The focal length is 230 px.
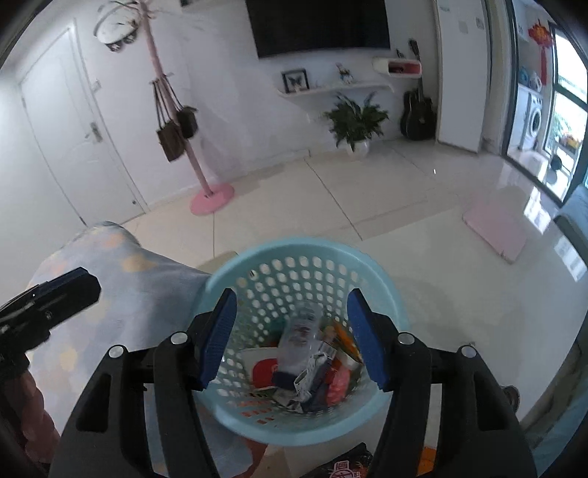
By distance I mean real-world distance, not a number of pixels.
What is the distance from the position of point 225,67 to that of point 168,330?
1659 millimetres

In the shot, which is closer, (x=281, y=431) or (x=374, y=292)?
(x=281, y=431)

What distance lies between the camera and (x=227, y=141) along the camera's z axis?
1.60 meters

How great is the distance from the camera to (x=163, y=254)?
134.5cm

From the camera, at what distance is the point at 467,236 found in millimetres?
563

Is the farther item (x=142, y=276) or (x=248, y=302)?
(x=248, y=302)

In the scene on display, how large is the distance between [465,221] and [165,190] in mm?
2043

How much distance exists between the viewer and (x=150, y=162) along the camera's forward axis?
149.8cm

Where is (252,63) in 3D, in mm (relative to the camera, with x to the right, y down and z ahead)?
(-290, -1227, 1224)

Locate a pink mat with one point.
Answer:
[495,231]

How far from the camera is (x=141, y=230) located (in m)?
1.59

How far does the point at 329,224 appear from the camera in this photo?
1274 millimetres

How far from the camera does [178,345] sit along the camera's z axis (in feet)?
0.22

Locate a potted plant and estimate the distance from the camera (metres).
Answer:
(356,121), 1.398 metres

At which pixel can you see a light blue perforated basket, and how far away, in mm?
[390,290], 248 mm

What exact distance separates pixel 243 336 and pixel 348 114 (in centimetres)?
154.9

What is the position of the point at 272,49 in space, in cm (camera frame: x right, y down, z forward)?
(-14.6, -127.9, 114.2)

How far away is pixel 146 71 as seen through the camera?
3.311 feet

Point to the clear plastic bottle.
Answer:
[299, 337]

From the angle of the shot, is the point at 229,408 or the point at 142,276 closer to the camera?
the point at 229,408

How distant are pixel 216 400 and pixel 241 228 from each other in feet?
4.03

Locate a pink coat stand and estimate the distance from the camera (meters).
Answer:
[210, 190], 1.622 meters
